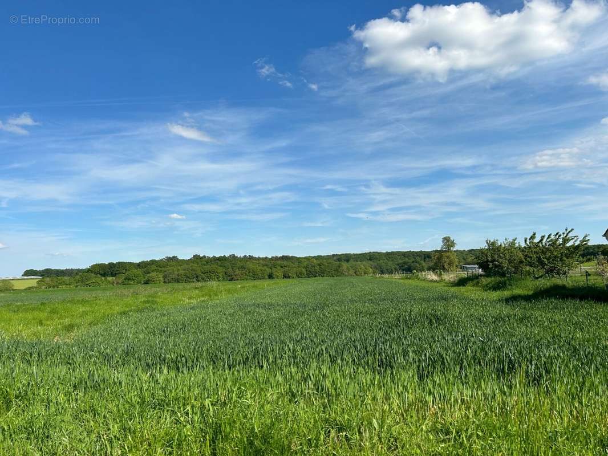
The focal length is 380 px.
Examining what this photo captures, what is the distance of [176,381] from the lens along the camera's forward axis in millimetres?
5340

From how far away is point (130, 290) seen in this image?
5512cm

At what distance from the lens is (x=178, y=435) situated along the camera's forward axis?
3830 millimetres

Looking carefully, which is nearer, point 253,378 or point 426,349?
point 253,378

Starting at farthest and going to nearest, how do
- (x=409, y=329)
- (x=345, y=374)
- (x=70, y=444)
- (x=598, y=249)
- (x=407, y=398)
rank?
(x=598, y=249), (x=409, y=329), (x=345, y=374), (x=407, y=398), (x=70, y=444)

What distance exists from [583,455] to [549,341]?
4568 millimetres

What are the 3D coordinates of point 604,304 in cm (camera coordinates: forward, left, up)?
(1396, -1108, -280)

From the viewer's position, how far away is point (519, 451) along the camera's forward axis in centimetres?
342

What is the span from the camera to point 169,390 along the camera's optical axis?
4949 millimetres

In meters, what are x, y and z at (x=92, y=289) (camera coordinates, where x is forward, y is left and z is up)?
(76.25, 42.50, -12.45)

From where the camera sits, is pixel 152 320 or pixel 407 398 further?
pixel 152 320

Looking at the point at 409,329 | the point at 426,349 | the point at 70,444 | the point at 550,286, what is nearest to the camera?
the point at 70,444

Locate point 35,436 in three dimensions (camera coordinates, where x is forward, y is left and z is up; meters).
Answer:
(4.07, 2.88, -2.24)

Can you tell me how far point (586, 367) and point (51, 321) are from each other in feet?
67.4

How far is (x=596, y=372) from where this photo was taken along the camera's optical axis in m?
5.35

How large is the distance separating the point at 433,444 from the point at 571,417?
5.87 feet

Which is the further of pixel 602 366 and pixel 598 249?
pixel 598 249

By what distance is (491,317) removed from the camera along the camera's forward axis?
11.6 meters

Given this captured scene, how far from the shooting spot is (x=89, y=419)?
4.30m

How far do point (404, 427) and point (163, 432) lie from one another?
2.44 meters

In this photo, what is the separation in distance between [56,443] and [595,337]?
9.08 meters

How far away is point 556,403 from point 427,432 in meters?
1.74

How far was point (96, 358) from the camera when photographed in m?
7.34
